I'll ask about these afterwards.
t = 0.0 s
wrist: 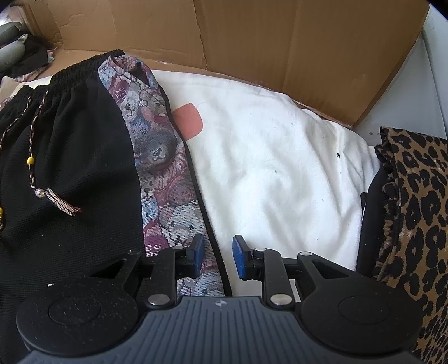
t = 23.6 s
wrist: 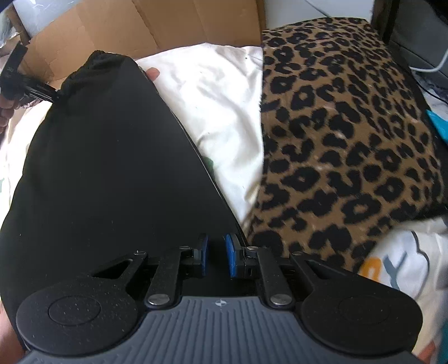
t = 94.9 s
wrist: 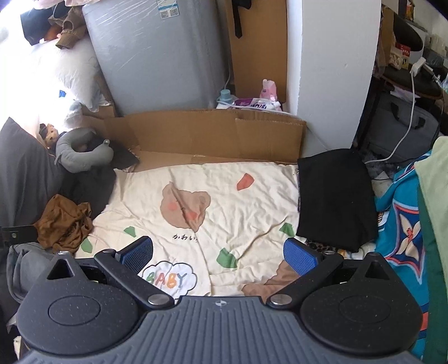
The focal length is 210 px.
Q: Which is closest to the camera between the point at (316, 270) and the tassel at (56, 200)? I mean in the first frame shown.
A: The point at (316, 270).
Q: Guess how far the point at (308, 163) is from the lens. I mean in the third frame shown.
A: 622 mm.
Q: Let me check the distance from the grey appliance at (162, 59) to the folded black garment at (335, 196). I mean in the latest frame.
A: 713 mm.
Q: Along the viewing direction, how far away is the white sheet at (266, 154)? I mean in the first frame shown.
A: 189 mm.
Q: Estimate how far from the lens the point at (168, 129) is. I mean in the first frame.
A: 188 mm.
